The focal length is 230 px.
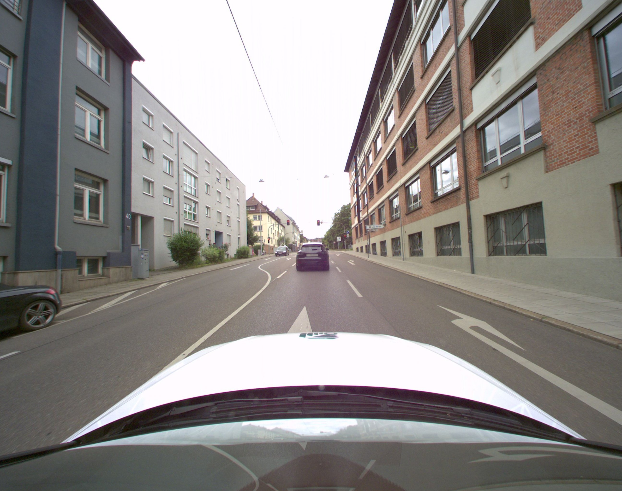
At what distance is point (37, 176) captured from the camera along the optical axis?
28.4ft

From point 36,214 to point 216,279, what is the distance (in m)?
6.83

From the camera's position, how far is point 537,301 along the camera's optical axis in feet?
17.9

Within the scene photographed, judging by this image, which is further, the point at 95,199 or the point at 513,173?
the point at 95,199

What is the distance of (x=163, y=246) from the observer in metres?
19.5

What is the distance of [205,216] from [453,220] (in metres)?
25.1

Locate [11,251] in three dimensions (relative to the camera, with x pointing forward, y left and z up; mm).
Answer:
(7955, 10371, -241)

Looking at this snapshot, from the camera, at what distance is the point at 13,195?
8.08m

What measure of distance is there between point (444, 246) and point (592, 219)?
22.4ft

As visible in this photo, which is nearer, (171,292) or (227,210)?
(171,292)

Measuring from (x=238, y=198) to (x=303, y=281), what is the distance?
33121 millimetres

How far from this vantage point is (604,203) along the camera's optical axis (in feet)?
17.3

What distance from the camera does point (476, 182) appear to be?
942 centimetres

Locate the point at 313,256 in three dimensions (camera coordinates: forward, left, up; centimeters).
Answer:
(1303, 14, -66)

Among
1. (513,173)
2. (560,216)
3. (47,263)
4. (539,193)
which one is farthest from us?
(47,263)

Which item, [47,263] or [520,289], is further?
[47,263]

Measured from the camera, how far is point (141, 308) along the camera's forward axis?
21.5 feet

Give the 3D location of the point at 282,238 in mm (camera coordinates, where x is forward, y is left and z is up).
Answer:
(77309, 10881, 1693)

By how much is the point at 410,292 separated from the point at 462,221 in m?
5.40

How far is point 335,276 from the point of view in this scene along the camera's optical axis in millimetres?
11117

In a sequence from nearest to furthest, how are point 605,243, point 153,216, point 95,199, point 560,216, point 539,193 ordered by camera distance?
point 605,243 → point 560,216 → point 539,193 → point 95,199 → point 153,216

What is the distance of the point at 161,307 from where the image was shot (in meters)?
6.49

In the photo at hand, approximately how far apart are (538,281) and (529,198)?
8.17 feet
